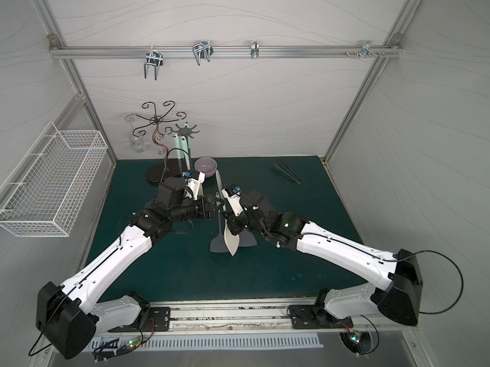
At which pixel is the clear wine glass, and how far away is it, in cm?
(136, 142), 100.7 cm
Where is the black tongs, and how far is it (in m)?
(293, 176), 1.159 m
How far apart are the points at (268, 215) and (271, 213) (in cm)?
1.2
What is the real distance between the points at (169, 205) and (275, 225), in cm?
27.2
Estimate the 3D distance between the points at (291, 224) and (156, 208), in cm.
34.0
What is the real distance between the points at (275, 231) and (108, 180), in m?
0.974
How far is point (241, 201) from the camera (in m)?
0.587
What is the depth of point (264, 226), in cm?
56.1
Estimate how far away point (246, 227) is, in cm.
62.8
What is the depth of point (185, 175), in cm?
66.5
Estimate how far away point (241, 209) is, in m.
0.565
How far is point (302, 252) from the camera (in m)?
0.538
